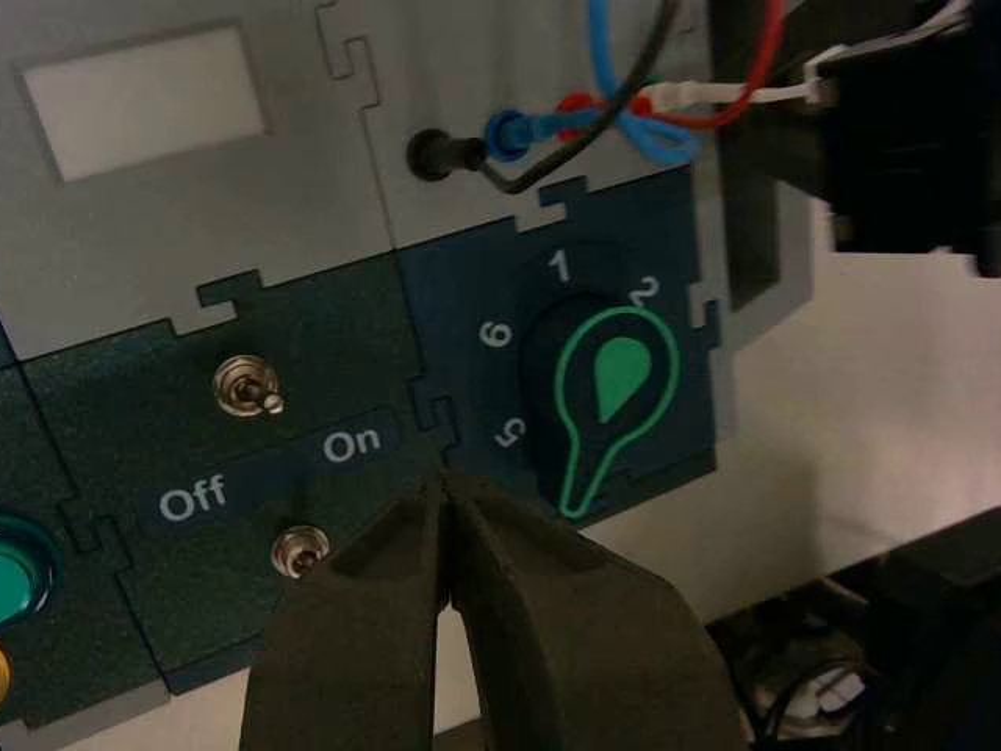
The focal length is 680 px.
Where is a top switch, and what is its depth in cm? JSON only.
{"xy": [249, 387], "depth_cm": 18.1}
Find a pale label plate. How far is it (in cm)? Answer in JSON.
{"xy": [144, 97], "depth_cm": 15.8}
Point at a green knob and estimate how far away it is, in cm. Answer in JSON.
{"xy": [599, 384], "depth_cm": 19.3}
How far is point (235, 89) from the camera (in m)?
0.164
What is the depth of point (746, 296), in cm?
22.8
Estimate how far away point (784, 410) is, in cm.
37.0
